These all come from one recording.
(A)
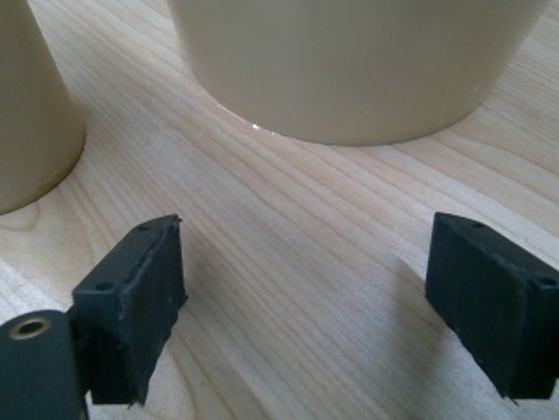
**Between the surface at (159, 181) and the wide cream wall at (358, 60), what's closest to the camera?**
The wide cream wall at (358, 60) is nearer the lens.

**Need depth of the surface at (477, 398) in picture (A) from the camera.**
9.3 cm.

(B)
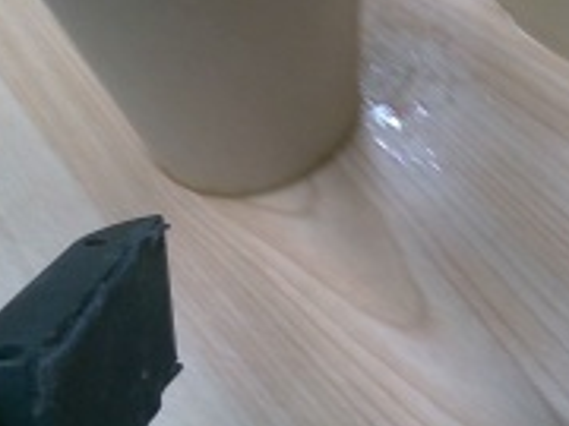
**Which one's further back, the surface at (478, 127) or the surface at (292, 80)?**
That's the surface at (478, 127).

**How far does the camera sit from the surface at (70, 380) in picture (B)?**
It's about 6.8 cm away.

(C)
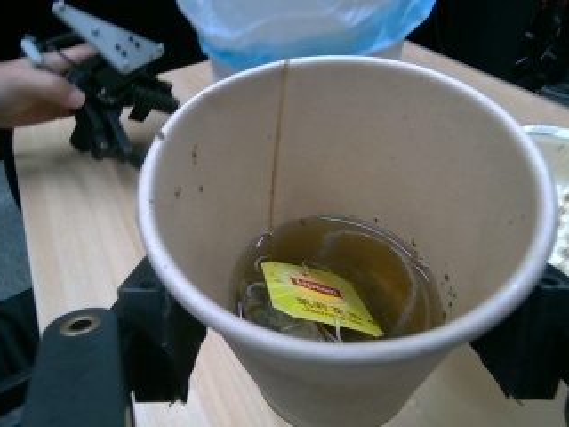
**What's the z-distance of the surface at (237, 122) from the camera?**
Its depth is about 9.0 cm.

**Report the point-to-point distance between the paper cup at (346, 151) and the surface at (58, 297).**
It's about 29.2 cm.

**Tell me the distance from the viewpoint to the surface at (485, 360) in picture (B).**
It's about 12.7 cm away.

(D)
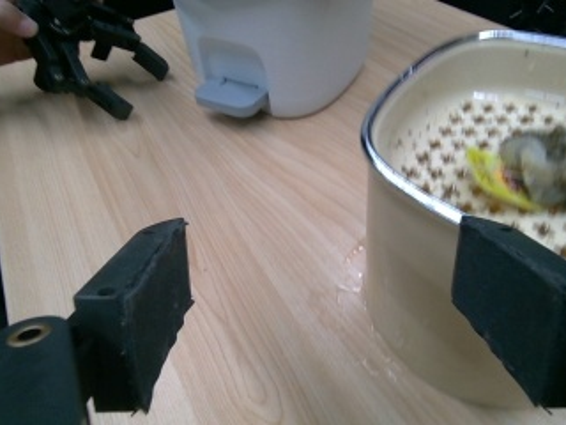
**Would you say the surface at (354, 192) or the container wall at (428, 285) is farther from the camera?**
The surface at (354, 192) is the more distant one.

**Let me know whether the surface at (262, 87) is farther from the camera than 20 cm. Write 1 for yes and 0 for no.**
1

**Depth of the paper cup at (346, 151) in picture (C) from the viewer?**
Depth: 10.9 cm.

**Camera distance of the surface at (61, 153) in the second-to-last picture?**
About 45.6 cm from the camera.

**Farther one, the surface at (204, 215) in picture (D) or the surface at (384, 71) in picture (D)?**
Probably the surface at (384, 71) in picture (D).

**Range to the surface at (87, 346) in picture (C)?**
6.1 cm from the camera.

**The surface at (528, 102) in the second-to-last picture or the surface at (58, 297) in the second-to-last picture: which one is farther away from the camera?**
The surface at (528, 102) in the second-to-last picture is farther.

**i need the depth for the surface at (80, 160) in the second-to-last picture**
44.2 cm from the camera.

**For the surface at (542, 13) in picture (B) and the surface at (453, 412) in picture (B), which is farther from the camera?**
The surface at (542, 13) in picture (B) is deeper.

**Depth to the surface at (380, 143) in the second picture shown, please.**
Looks like 16.0 cm.

